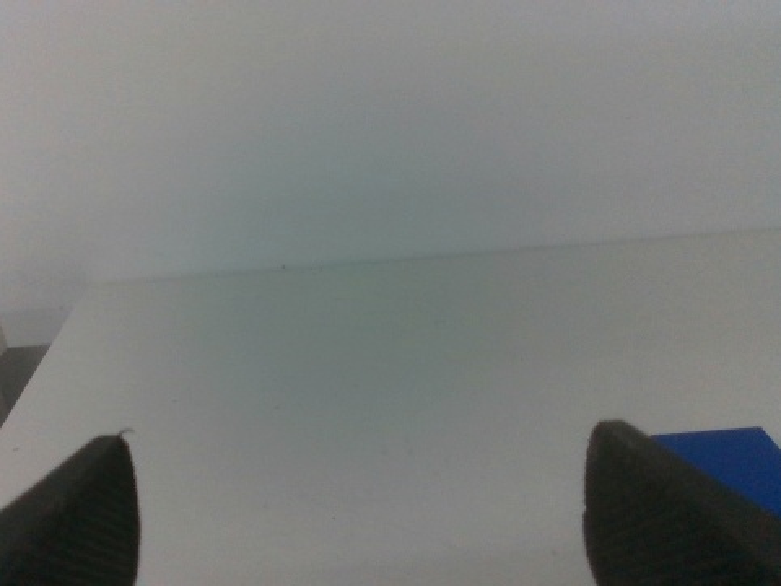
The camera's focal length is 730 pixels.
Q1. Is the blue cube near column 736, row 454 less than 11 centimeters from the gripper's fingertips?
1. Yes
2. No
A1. 2.

